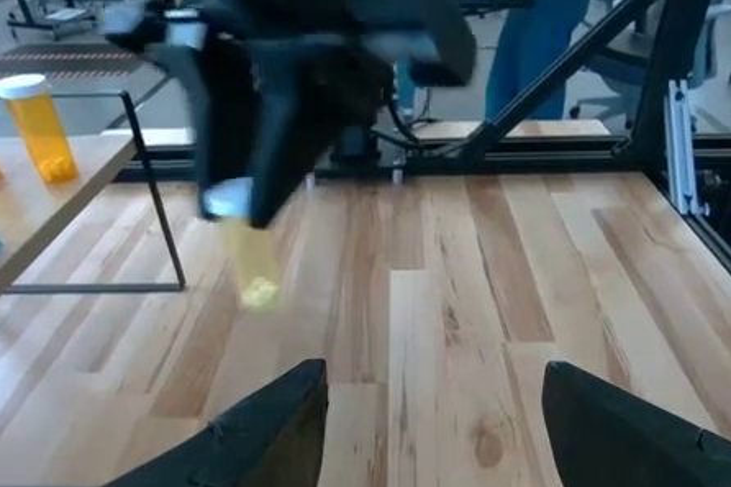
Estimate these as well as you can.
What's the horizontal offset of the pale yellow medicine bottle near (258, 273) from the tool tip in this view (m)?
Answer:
0.073 m to the left.
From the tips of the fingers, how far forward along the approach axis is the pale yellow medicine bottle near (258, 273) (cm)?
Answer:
13.2 cm.
